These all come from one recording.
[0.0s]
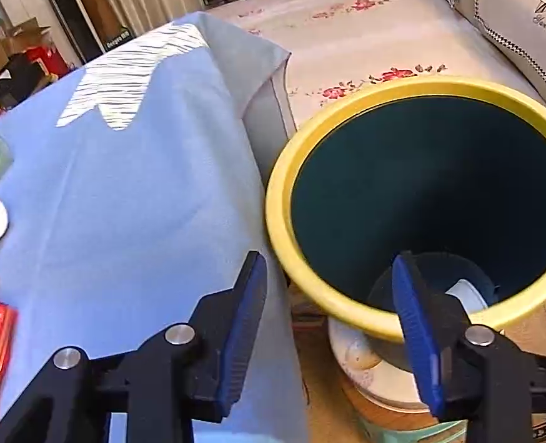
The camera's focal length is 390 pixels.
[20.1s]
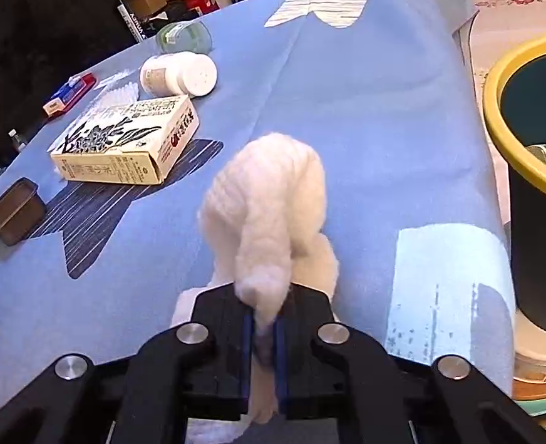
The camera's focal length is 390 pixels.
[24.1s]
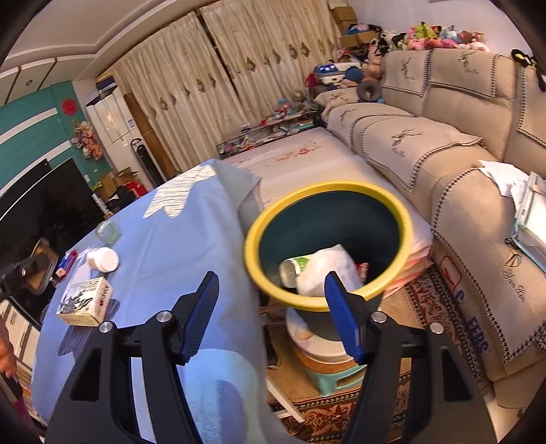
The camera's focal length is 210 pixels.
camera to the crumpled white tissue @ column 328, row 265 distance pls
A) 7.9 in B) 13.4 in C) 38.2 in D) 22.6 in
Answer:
B)
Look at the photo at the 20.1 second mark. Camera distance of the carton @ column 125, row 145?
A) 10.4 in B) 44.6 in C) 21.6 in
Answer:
A)
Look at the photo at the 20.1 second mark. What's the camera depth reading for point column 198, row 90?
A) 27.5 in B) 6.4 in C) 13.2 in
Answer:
C)
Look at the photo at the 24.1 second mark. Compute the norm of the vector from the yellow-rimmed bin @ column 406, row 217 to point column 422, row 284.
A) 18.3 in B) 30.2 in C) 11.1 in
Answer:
B)
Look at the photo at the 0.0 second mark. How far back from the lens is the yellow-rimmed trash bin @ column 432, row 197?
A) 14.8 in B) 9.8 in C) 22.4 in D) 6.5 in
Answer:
A)
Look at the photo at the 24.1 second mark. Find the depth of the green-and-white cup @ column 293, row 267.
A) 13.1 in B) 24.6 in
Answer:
A)
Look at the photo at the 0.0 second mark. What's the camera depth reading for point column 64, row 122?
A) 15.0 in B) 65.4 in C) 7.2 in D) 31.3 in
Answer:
A)
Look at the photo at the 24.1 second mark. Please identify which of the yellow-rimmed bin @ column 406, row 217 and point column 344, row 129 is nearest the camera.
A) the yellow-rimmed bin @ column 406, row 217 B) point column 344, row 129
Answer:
A)
